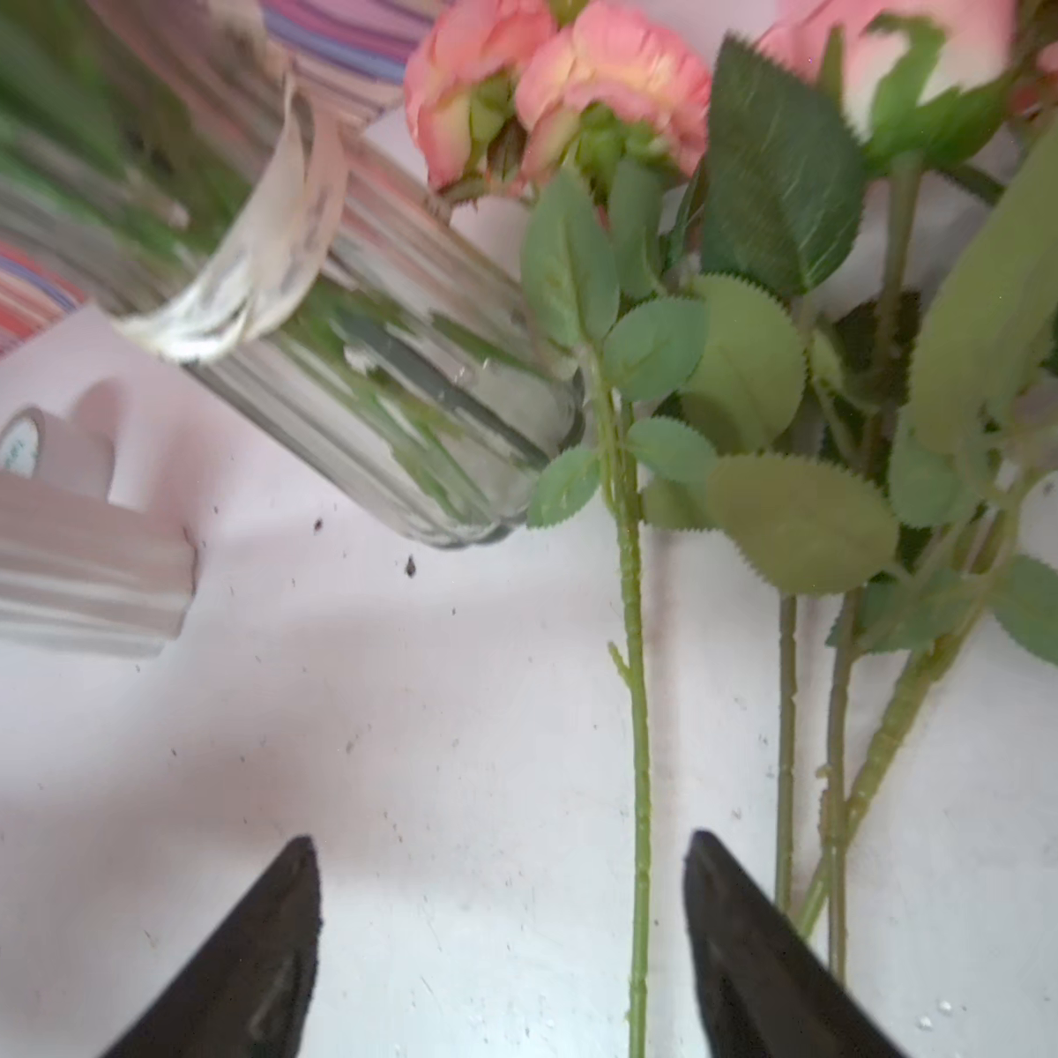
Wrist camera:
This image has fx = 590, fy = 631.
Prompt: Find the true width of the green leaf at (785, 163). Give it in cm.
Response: ~3.9 centimeters.

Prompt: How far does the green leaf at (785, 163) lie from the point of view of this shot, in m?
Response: ~0.151 meters.

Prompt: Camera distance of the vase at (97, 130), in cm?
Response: ~10.8 centimeters.

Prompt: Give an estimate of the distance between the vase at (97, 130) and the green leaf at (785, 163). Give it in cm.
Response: ~15.3 centimeters.

